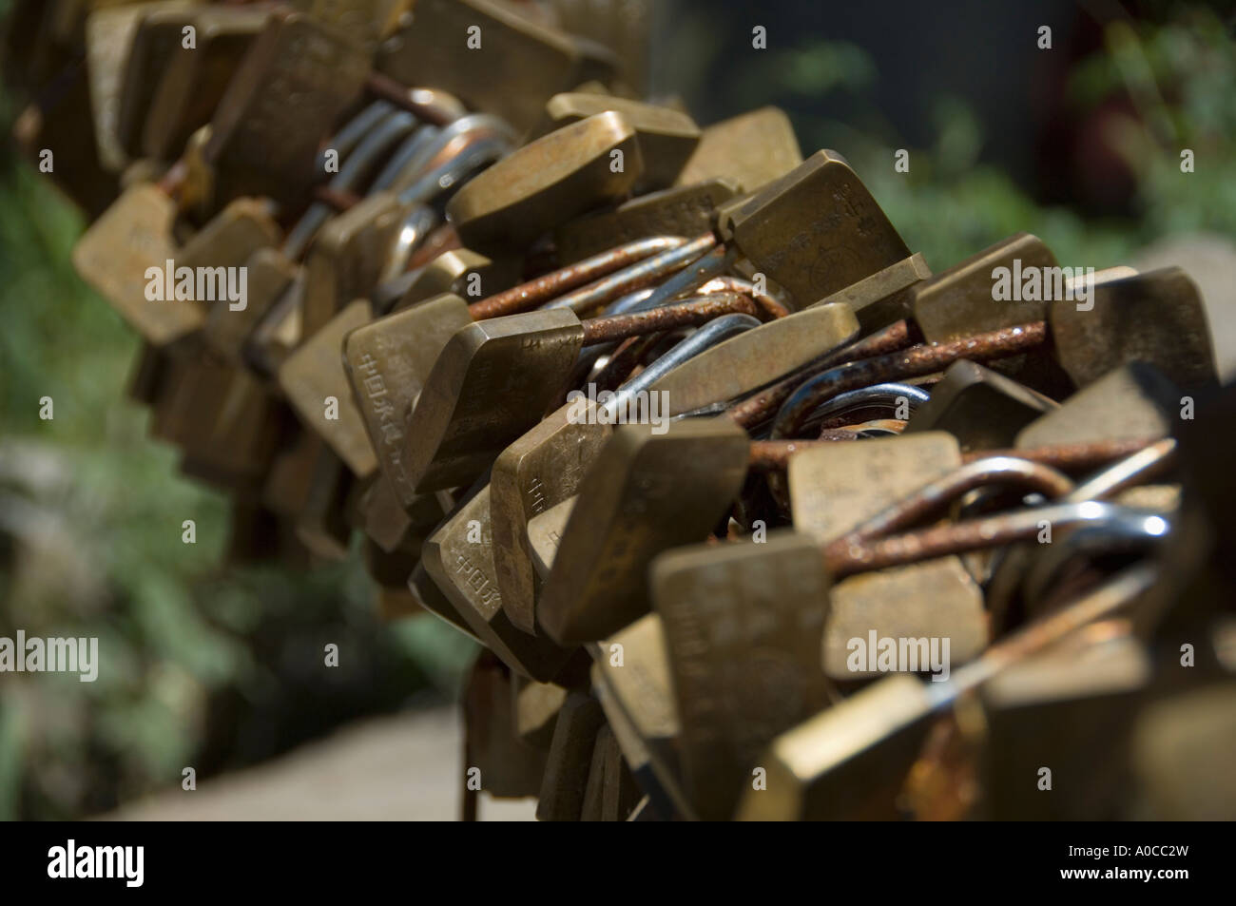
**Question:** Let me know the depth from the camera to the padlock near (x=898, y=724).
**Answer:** 27.8 cm

